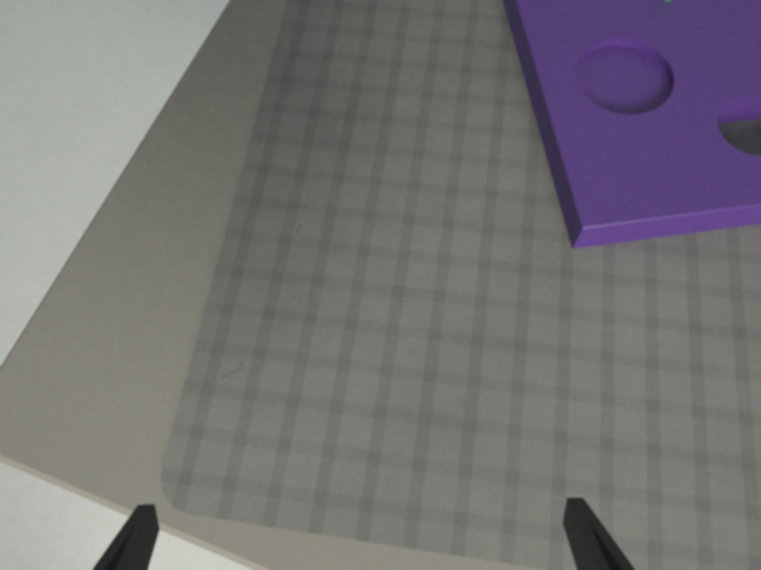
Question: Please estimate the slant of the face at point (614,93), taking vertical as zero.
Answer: 90 degrees

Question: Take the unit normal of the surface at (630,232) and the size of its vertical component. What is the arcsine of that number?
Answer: 0 degrees

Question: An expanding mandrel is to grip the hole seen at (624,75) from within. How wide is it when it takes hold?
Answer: 1.4 in

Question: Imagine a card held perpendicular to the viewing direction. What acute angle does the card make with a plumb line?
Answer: 66 degrees

